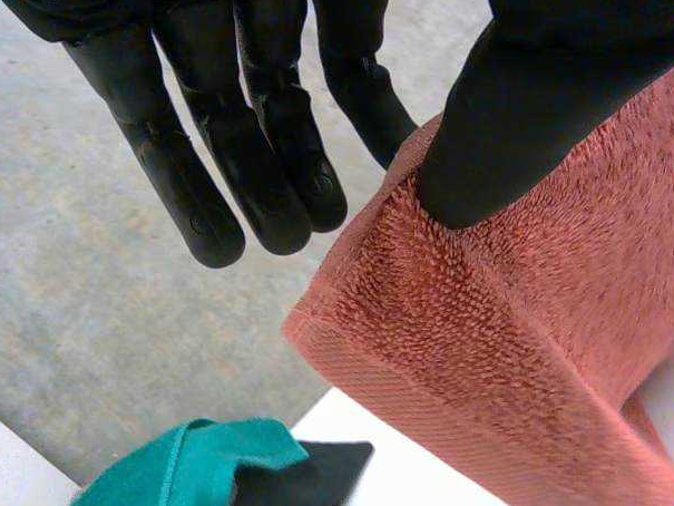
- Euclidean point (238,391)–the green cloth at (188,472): 35.4 centimeters
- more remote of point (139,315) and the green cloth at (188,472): Point (139,315)
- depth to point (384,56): 75.3 centimeters
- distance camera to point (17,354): 60.2 centimeters
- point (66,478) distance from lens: 60.8 centimeters
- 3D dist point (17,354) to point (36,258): 13.9 centimeters
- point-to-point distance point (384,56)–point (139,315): 58.3 centimeters
